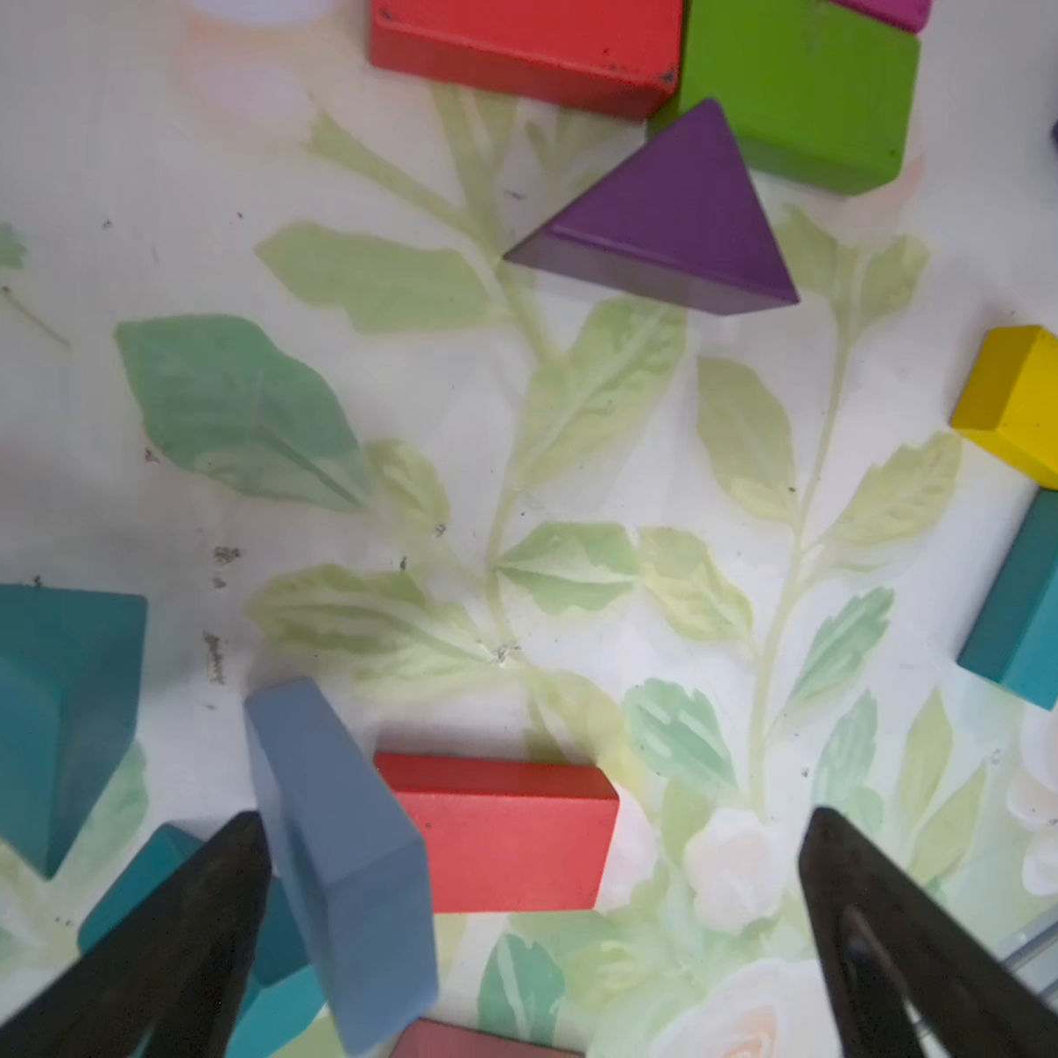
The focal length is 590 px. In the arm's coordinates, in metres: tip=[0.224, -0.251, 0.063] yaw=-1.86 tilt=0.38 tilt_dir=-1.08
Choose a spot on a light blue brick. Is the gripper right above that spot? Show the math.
Light blue brick: pixel (1046, 600)
Where the gripper would land: (481, 684)
Error right in the picture ~ 0.175 m
Error up in the picture ~ 0.006 m
Picture right, in the arm's axes = (cos(yaw), sin(yaw)) = (cos(-1.86), sin(-1.86)) = (-0.285, -0.958)
Picture up, in the arm's axes = (-sin(yaw), cos(yaw)) = (0.958, -0.285)
Move = error right * picture right + error up * picture up = 0.175 * (-0.285, -0.958) + 0.006 * (0.958, -0.285) = (-0.044, -0.169) m
Goal = tip + move = (0.224, -0.251) + (-0.044, -0.169) = (0.180, -0.420) m
Length of the move = sqrt((-0.044)**2 + (-0.169)**2) = 0.175 m
Lined up (within 0.02 m)? 0.175 >= 0.02, so no
